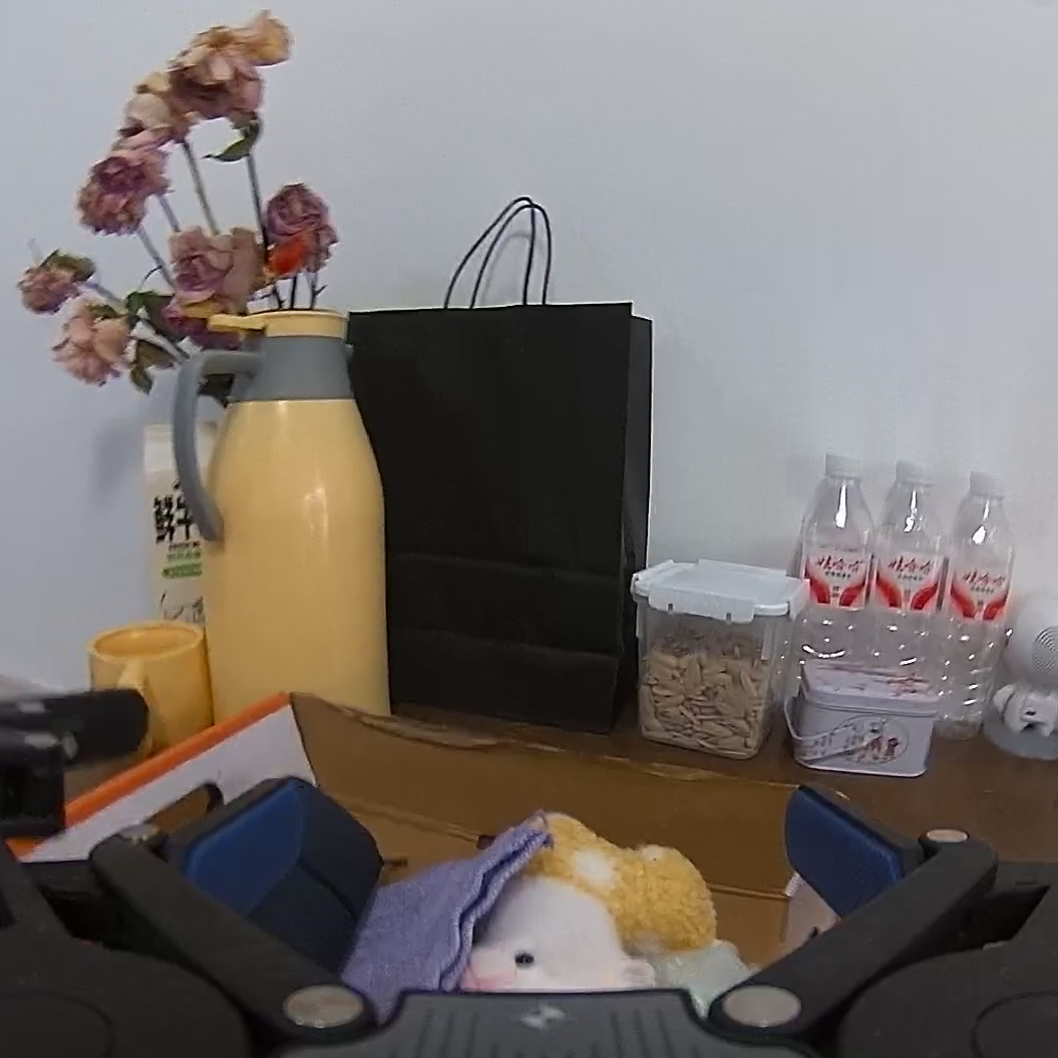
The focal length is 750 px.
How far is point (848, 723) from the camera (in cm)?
50.8
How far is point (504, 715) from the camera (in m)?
0.605
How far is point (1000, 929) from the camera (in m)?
0.075
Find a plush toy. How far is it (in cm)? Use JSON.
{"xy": [581, 922], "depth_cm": 25.7}
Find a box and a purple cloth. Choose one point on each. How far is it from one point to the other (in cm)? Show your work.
Box: pixel (714, 623), depth ≈ 52.3 cm
Purple cloth: pixel (413, 944), depth ≈ 26.8 cm
Offset across the image ≈ 21.0 cm
Depth offset = 52.3 - 26.8 = 25.5 cm
Straight-line distance = √(offset across the image² + depth offset²) = √(21.0² + 25.5²) = 33.0 cm
